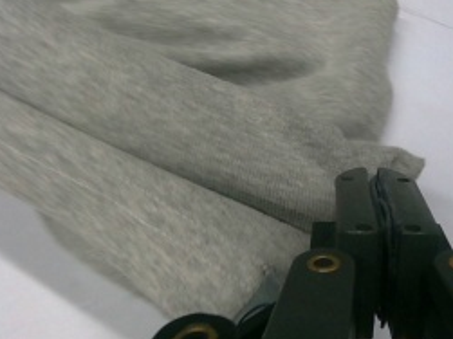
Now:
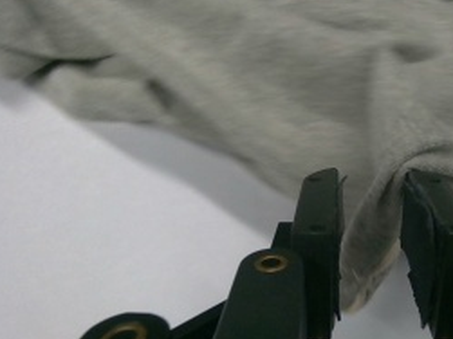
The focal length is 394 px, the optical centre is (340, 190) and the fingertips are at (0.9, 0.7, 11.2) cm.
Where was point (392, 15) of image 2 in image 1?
[251, 19]
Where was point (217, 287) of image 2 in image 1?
out of view
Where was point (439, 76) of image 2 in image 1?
[308, 102]
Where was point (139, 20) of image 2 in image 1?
out of view
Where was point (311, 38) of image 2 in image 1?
[145, 59]
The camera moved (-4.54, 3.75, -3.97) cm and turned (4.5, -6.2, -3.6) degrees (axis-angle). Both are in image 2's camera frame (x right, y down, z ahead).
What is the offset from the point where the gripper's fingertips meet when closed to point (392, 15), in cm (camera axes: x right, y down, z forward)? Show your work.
Match in image 1: (251, 19)
Lens distortion: small
With the camera's turn undone = (251, 19) rotated by (-4.5, 6.2, 3.6) degrees = (306, 53)
Parallax in x = 306 - 392 = -86 px
Pixels from centre = 306 - 340 = -34 px
Depth = (focal length * move right - pixels from centre * move ahead) / parallax = (394 * (-4.54) - (-34) * (-3.97)) / (-86) = (-1788.76 - 134.98) / (-86) = -1923.74 / (-86) = 22.4 cm
Right of the camera = (x - centre x) * depth / focal length = (392 - 340) * 22.4 / 394 = 3.0 cm
Down from the camera = (y - centre y) * depth / focal length = (15 - 190) * 22.4 / 394 = -9.9 cm
From the fingertips = (right, down, depth) - fingertips = (3.0, -9.9, 22.4) - (0.9, 0.7, 11.2) = (2.1, -10.6, 11.2) cm
Between the fingers? no
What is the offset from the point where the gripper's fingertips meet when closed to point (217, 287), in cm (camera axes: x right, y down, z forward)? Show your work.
Match in image 1: out of view, so can't triangulate
Depth ~ 16.8 cm
Right of the camera = (x - centre x) * depth / focal length = (217 - 340) * 16.8 / 394 = -5.2 cm
Down from the camera = (y - centre y) * depth / focal length = (287 - 190) * 16.8 / 394 = 4.1 cm
From the fingertips = (right, down, depth) - fingertips = (-5.2, 4.1, 16.8) - (0.9, 0.7, 11.2) = (-6.1, 3.4, 5.6) cm
Between the fingers? no
